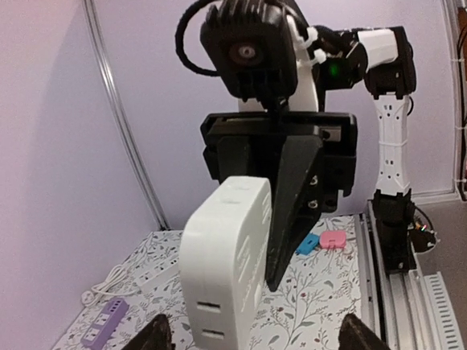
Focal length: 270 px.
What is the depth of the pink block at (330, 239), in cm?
66.5
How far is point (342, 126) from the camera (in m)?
0.159
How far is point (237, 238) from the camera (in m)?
0.078
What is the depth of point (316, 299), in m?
0.507
